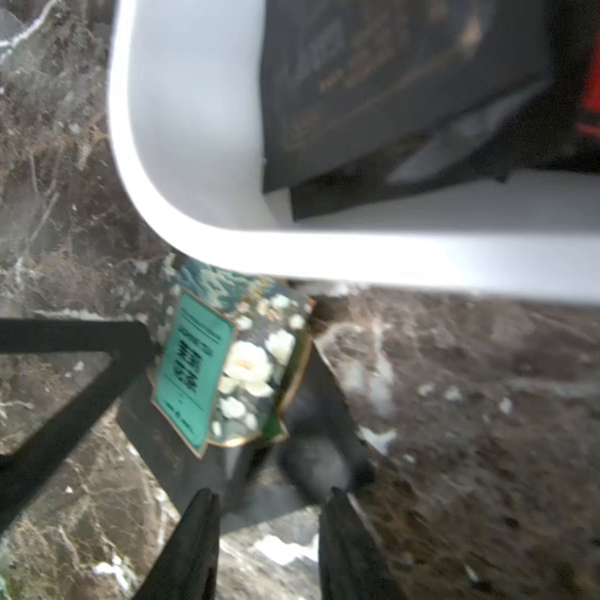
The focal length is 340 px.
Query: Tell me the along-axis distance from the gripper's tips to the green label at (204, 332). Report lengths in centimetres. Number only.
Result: 4.2
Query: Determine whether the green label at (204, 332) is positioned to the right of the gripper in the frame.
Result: no
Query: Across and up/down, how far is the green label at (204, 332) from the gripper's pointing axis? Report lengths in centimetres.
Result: left by 2.2, then up by 2.6
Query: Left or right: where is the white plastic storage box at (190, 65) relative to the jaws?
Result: left
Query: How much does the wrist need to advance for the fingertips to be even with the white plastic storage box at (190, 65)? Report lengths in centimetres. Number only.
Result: 4.4
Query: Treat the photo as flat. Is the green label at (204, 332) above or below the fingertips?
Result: above
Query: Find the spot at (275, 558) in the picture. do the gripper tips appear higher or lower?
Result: higher
